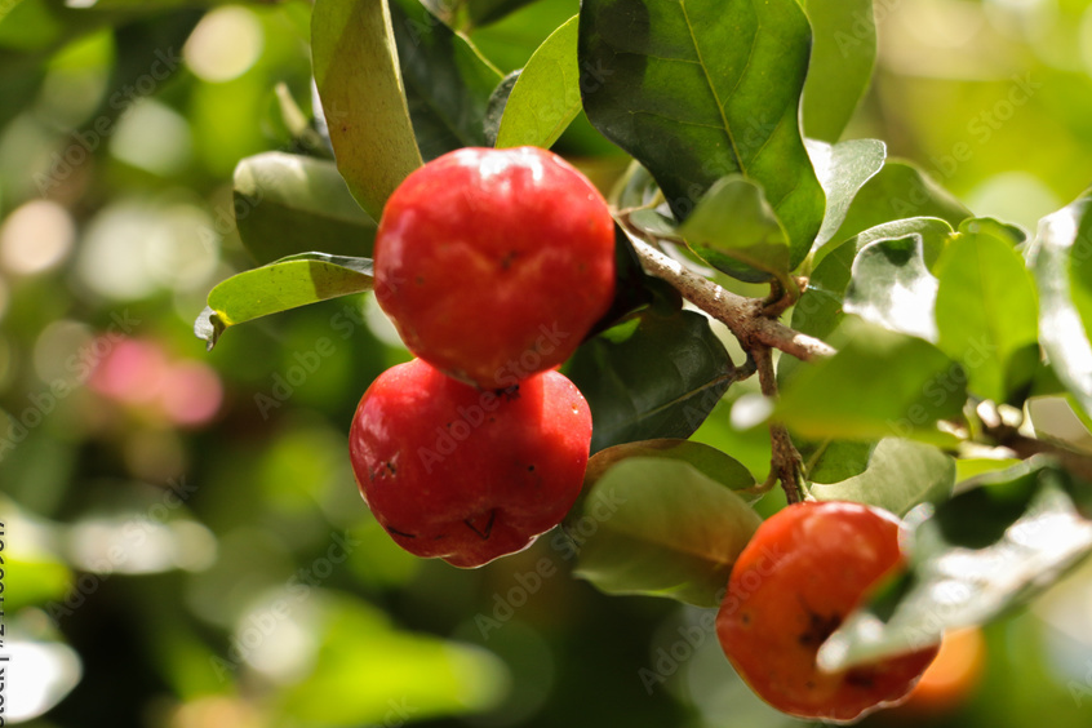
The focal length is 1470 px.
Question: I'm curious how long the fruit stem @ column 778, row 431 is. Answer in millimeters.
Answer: 16mm

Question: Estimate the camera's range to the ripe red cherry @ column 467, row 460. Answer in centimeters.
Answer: 13cm

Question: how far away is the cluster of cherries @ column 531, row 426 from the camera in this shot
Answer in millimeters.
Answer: 135mm

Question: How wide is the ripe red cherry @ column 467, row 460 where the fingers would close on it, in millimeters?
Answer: 22mm

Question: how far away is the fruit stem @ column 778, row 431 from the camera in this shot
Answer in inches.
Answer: 6in

